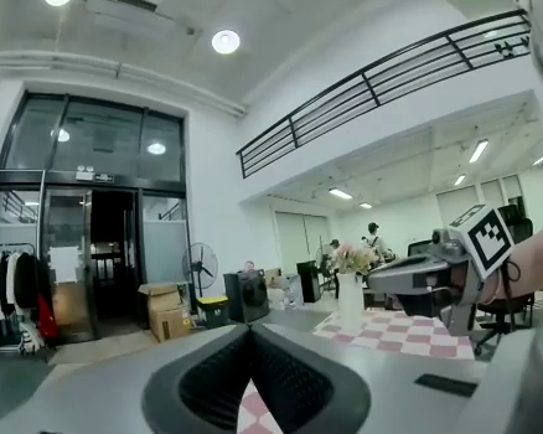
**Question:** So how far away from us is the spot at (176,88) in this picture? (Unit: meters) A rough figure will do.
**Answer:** 3.23 meters

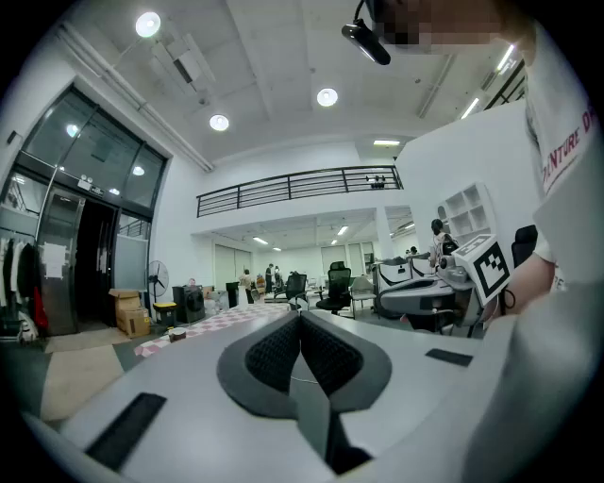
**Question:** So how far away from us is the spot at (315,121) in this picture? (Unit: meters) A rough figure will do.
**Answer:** 3.64 meters

